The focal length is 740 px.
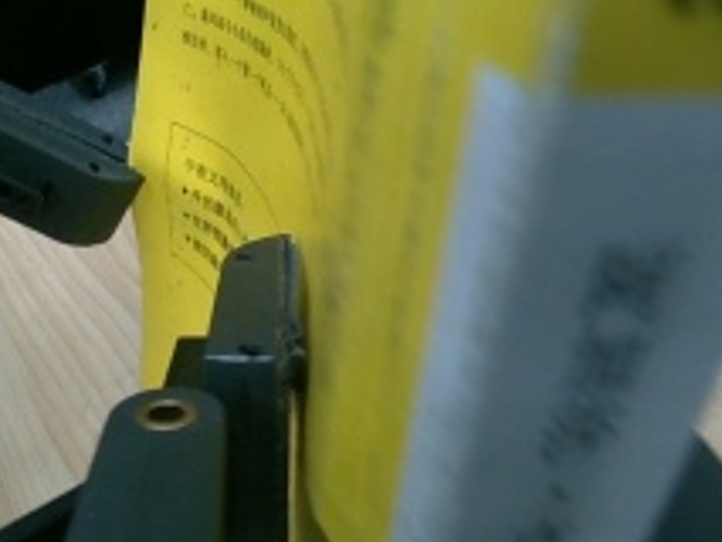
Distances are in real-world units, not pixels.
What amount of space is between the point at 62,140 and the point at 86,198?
1.4 cm

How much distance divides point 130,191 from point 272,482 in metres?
0.103

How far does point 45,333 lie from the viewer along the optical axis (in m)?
0.315

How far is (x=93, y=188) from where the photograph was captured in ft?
0.508

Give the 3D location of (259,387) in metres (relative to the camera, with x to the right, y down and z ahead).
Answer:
(-0.011, 0.012, 0.075)

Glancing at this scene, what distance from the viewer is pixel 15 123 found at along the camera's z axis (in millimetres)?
150

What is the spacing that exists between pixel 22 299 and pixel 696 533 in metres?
0.326

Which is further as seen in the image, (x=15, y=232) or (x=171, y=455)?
(x=15, y=232)

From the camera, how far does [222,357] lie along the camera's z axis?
75mm

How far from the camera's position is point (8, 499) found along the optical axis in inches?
10.41

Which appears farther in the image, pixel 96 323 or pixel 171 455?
pixel 96 323

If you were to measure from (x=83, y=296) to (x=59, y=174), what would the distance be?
7.45 inches

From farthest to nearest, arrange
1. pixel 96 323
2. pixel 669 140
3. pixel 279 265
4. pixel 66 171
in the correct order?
pixel 96 323
pixel 66 171
pixel 279 265
pixel 669 140

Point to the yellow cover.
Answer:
[252, 49]

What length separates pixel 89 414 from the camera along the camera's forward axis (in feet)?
0.933

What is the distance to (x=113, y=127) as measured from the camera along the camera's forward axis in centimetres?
139.7

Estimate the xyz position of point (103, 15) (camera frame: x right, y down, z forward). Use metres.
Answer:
(-0.480, -0.477, 1.315)

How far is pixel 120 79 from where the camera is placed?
1467mm
